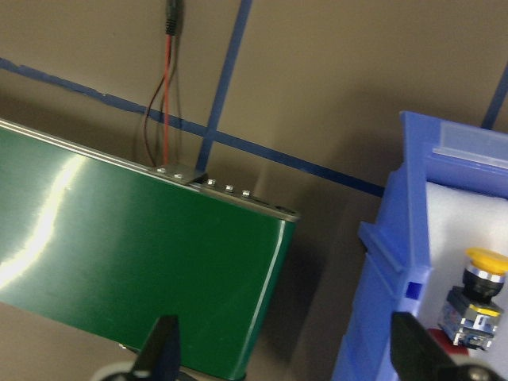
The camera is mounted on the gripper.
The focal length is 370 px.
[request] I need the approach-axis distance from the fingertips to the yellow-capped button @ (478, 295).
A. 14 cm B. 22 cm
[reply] A
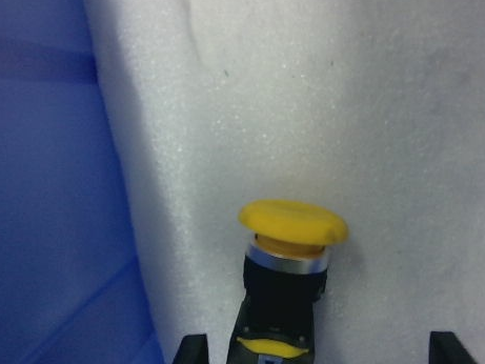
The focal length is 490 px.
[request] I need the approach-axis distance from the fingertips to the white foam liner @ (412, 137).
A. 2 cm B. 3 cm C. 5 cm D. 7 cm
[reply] B
